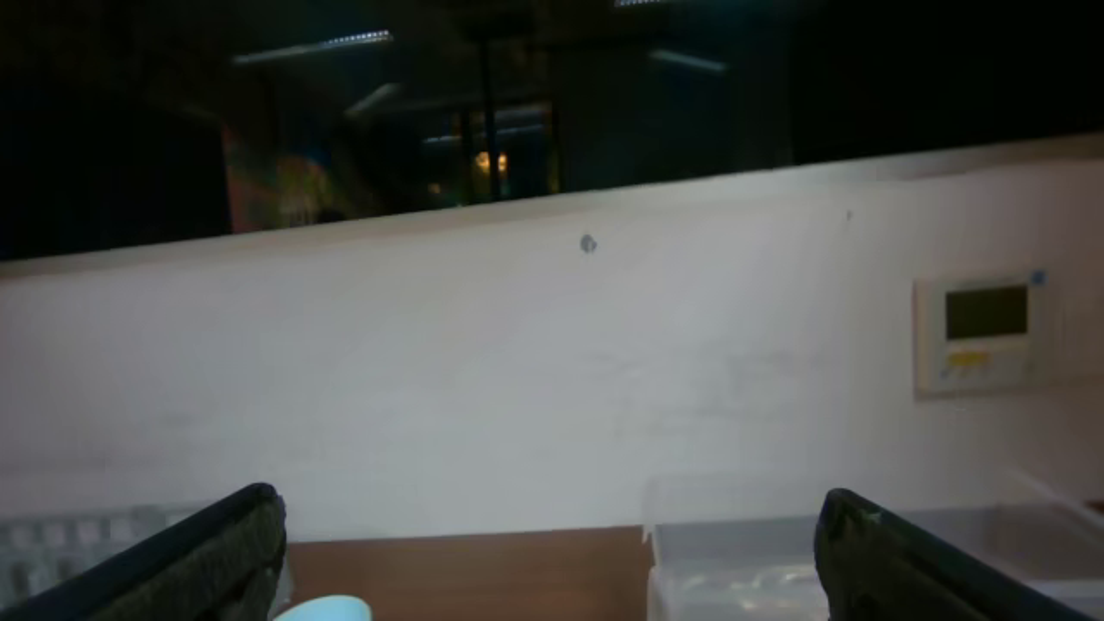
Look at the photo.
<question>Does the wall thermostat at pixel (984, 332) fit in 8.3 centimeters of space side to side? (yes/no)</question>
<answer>No</answer>
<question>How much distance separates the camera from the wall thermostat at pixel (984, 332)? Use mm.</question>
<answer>573 millimeters</answer>
